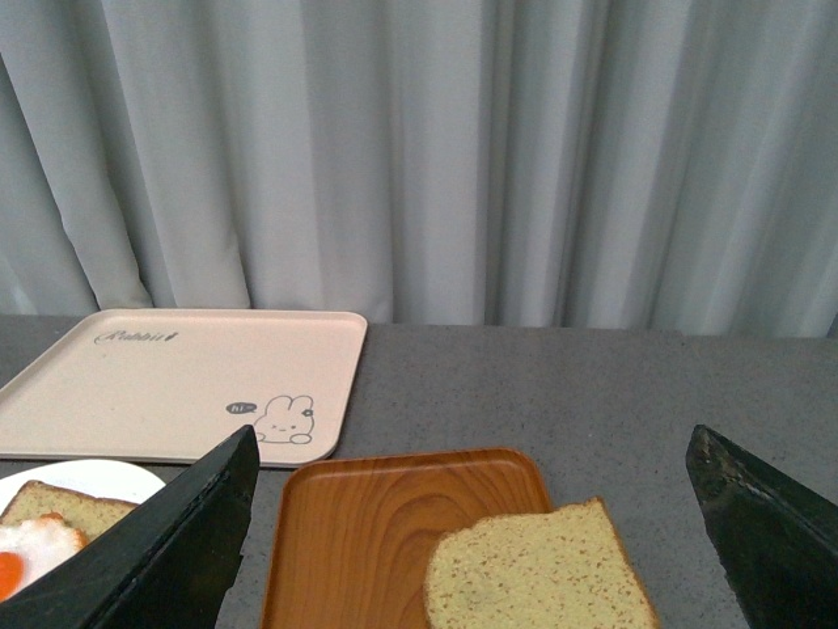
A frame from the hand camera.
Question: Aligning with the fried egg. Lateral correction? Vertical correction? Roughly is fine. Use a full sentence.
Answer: Getting the TCP in line with the fried egg takes 11 inches to the left and 10 inches down.

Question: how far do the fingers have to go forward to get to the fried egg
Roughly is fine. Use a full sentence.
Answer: For the fingertips to be even with the fried egg, the arm must advance 6 inches.

